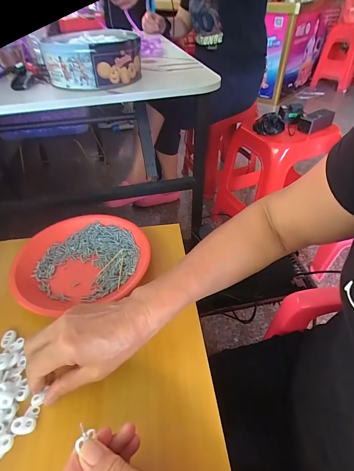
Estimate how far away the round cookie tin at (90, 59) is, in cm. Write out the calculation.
Endpoints: (45, 65), (140, 55)
True size ≈ 20.2 cm
Apparent size = √((140 − 45)² + (65 − 55)²) = 96 px
Focal length ≈ 280 px
Depth = focal length × true size ÷ apparent size = 280 × 20.2 ÷ 96 = 58.9 cm
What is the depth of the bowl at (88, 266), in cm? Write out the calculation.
Endpoints: (9, 283), (149, 243)
True size ≈ 22.5 cm
Apparent size = √((149 − 9)² + (283 − 243)²) = 146 px
Depth = focal length × true size ÷ apparent size = 280 × 22.5 ÷ 146 = 43.2 cm
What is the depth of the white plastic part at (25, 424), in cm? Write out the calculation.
Endpoints: (10, 425), (35, 425)
True size ≈ 2.5 cm
Apparent size = 35 − 10 = 25 px
Depth = focal length × true size ÷ apparent size = 280 × 2.5 ÷ 25 = 28.0 cm
